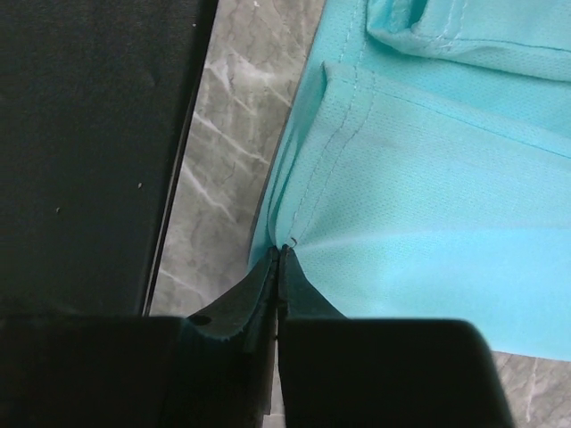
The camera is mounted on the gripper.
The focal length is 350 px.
Question: What's the distance to the shirt at x=428, y=223 from the camera position? Tell me briefly.
Answer: The shirt at x=428, y=223 lies at roughly 14.4 cm from the camera.

Question: I want to know how far pixel x=57, y=253 is from the camera. Tell me briefly.
Answer: From the viewpoint of this photo, pixel x=57, y=253 is 15.1 cm away.

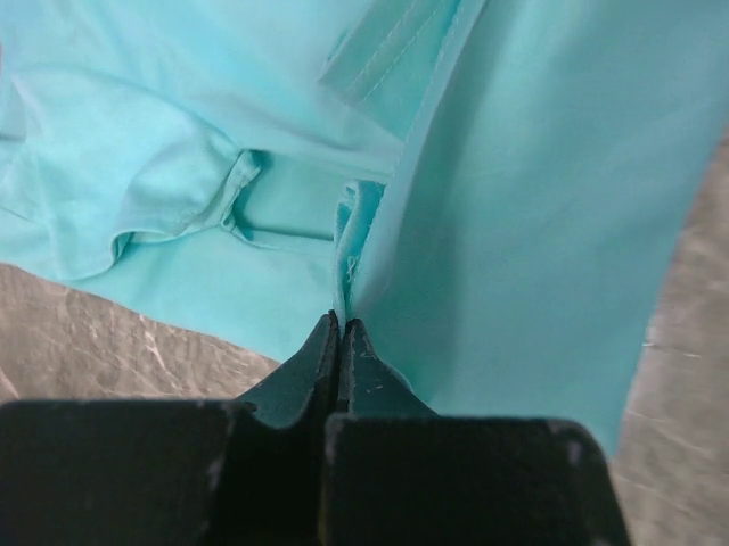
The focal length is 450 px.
Question: What's the distance to pixel x=128, y=388 from the camera position? Tell me briefly.
Answer: Pixel x=128, y=388 lies at roughly 29.9 cm from the camera.

Question: I want to know how far the table at x=92, y=331 is from the camera. Tell me briefly.
Answer: From the viewpoint of this photo, the table at x=92, y=331 is 30.3 cm away.

